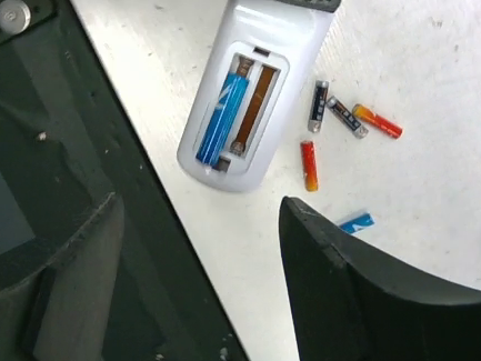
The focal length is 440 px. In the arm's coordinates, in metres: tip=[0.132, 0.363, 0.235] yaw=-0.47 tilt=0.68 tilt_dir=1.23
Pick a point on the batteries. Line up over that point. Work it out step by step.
Batteries: at (221, 118)
Where the gripper would land: (214, 164)
Error right in the image ≈ 0.004 m
Error up in the image ≈ 0.023 m
Image right, in the arm's axes = (cos(yaw), sin(yaw)) = (cos(-0.47), sin(-0.47)) = (0.892, -0.453)
Image up, in the arm's axes = (-sin(yaw), cos(yaw)) = (0.453, 0.892)
Move = error right × image right + error up × image up = 0.004 × (0.892, -0.453) + 0.023 × (0.453, 0.892) = (0.014, 0.019) m
Goal = tip + move = (0.132, 0.363) + (0.014, 0.019) = (0.146, 0.382) m
Distance to move = √(0.014² + 0.019²) = 0.024 m
Lined up before the move (within 0.02 m)? 0.024 ≥ 0.02, so no
